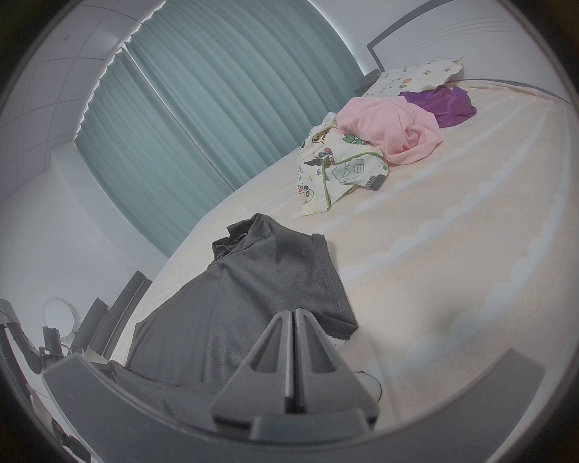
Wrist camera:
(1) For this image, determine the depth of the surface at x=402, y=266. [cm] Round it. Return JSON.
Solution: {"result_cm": 10}
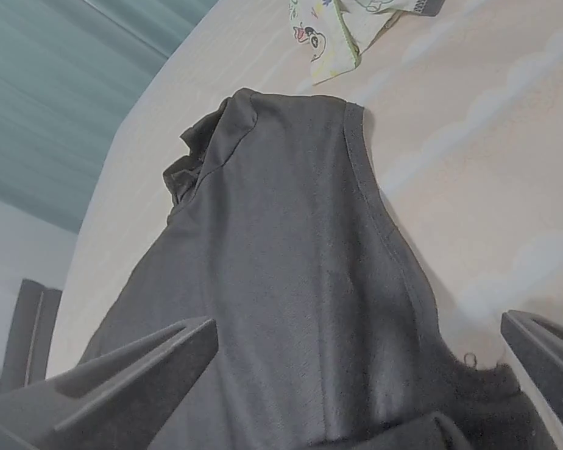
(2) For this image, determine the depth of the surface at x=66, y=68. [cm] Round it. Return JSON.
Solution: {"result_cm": 142}
